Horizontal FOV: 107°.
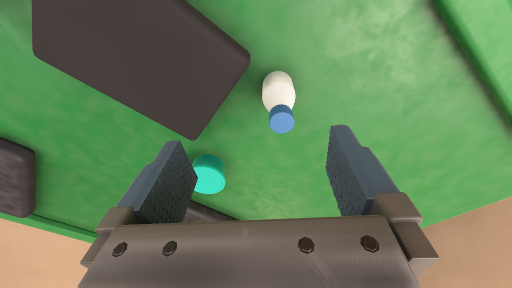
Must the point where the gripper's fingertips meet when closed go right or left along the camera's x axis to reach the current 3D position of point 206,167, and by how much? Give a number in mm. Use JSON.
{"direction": "left", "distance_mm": 118}

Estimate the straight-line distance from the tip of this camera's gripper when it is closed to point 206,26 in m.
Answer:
0.246

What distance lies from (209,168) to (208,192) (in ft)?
0.313

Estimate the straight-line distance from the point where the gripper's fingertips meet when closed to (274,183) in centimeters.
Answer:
45.5

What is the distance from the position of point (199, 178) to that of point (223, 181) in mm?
61

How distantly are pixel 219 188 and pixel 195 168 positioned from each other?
0.294 ft

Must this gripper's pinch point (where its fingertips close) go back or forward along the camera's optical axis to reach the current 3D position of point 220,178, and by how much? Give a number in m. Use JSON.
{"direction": "forward", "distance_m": 0.347}

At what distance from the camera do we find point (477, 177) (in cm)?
51.8

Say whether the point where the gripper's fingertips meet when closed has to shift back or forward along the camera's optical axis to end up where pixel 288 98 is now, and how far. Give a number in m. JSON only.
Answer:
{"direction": "forward", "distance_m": 0.167}

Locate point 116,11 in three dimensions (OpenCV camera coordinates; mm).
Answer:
(-196, -187, 269)

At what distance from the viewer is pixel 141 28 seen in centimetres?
28.1

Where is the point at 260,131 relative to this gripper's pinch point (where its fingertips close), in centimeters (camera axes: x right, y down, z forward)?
(1.1, -3.7, 32.1)

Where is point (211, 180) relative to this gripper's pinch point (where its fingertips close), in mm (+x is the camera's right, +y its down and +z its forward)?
(-113, 85, 354)

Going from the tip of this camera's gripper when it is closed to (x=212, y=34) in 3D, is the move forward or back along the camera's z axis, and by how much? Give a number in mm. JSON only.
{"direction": "forward", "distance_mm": 154}

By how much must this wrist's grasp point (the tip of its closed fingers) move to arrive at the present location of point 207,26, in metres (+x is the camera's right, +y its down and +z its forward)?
(-0.072, -0.181, 0.151)

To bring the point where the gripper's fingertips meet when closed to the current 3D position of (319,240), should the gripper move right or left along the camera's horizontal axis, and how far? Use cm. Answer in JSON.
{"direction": "right", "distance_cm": 1.9}

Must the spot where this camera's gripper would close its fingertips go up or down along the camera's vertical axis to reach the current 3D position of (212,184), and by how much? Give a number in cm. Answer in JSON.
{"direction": "down", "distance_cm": 9.7}

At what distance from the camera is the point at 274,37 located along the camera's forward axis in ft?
1.074

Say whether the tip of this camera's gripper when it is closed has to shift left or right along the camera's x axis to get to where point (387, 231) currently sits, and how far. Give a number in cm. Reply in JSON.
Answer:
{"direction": "right", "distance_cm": 3.9}

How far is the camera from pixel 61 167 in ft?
1.850
